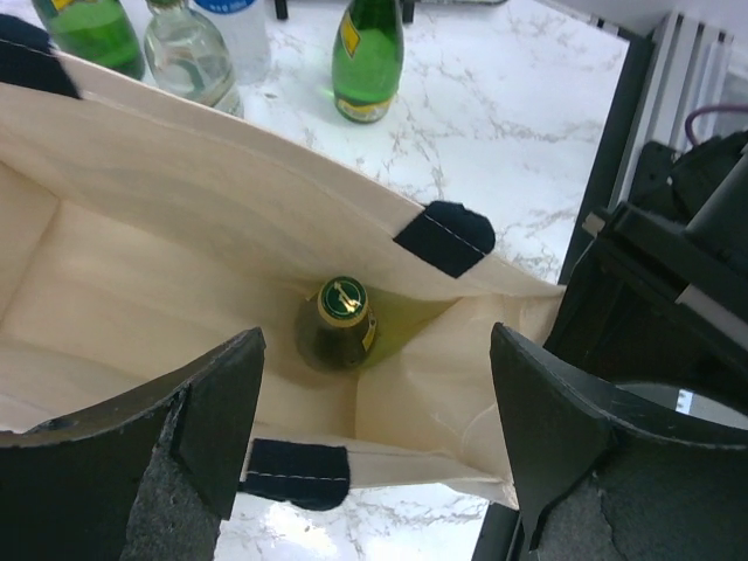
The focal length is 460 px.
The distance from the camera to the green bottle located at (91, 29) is 39.3 cm.
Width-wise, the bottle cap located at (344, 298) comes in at 2.8 cm.
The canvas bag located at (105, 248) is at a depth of 41.9 cm.
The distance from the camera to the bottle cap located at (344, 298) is 25.3 cm.
